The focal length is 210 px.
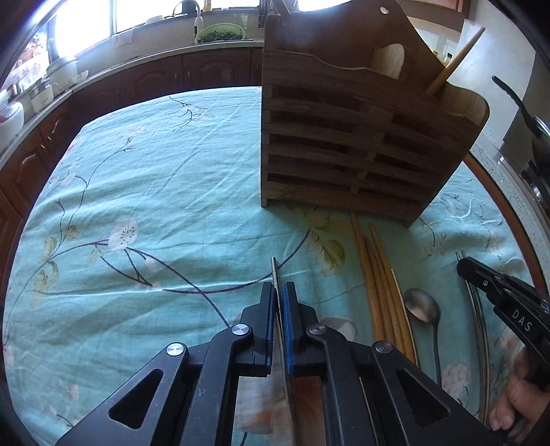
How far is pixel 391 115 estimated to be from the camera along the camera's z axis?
0.294 feet

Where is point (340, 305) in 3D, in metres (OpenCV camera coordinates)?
(0.039, 0.045, 0.124)

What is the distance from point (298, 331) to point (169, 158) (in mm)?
203

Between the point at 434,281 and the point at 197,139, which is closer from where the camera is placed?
the point at 434,281

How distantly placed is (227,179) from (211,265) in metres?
0.08

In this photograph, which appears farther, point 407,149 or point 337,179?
point 337,179

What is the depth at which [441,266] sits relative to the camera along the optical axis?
0.15 m

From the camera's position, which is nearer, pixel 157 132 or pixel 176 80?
pixel 157 132

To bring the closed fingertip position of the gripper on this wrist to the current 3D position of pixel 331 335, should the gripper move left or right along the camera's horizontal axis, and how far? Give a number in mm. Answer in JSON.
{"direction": "right", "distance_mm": 21}

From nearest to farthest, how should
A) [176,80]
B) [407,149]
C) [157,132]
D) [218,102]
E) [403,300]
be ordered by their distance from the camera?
[407,149]
[403,300]
[157,132]
[218,102]
[176,80]

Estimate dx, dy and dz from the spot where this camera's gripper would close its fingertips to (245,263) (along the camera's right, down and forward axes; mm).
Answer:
(-21, -16, 4)

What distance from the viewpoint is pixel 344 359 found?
6.1 centimetres

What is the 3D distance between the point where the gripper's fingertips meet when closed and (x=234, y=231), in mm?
51

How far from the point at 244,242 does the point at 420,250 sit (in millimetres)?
147

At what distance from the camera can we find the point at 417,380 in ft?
0.15

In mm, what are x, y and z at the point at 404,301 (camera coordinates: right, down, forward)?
(91, 48, 127)

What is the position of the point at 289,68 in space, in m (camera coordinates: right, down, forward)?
(0.005, -0.078, 0.078)

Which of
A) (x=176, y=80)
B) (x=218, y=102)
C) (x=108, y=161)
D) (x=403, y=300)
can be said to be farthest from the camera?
(x=176, y=80)

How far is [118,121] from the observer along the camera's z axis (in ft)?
0.81

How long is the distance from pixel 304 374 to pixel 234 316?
0.199 ft

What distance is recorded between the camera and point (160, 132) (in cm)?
21.9

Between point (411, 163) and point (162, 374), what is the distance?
0.559ft

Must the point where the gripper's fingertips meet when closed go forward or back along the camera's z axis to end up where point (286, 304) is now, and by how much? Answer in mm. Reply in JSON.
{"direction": "back", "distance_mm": 31}

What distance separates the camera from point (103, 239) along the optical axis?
0.13 m

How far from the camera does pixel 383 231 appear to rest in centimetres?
16.0

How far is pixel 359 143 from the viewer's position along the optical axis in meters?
0.11

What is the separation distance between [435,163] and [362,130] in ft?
0.20
